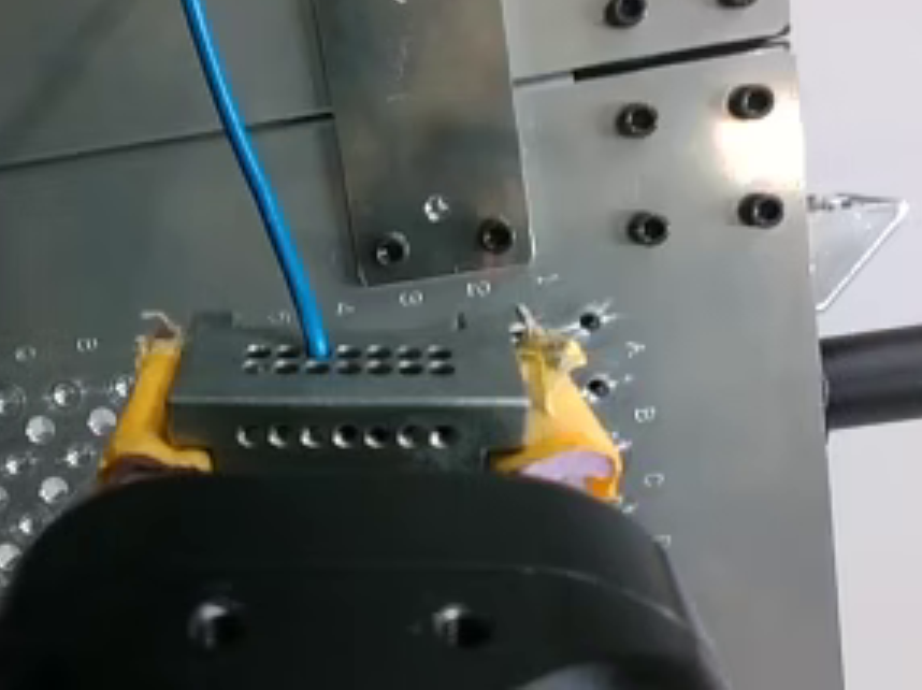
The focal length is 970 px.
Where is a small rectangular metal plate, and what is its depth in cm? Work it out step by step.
Location: (407, 4)
Edges: (335, 108), (510, 82)
Span in the image = √((510 - 335)² + (108 - 82)²) = 177 px
True span ≈ 5.2 cm
Depth = focal length × true span / span in the image = 970 × 5.2 / 177 = 28.5 cm
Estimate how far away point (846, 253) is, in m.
0.299
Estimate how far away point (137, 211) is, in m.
0.296
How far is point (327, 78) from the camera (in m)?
0.291
